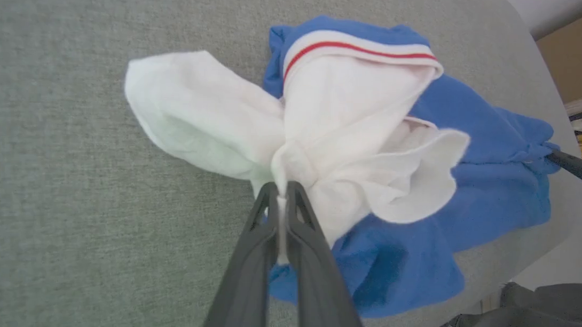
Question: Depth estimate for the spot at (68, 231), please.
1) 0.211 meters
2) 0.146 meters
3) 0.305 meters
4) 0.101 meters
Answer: 4

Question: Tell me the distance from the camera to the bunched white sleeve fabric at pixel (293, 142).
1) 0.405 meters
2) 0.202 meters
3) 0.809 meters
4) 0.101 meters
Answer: 4

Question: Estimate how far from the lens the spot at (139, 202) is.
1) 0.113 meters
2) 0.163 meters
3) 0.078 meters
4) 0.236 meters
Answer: 1

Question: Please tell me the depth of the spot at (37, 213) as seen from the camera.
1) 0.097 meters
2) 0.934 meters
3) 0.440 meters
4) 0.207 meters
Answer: 1

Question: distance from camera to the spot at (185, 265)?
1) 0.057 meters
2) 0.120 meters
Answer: 2

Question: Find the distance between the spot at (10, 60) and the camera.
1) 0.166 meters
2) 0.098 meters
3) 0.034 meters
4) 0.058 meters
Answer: 2

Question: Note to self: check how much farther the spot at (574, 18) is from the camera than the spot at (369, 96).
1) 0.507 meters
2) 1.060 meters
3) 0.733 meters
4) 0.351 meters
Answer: 3

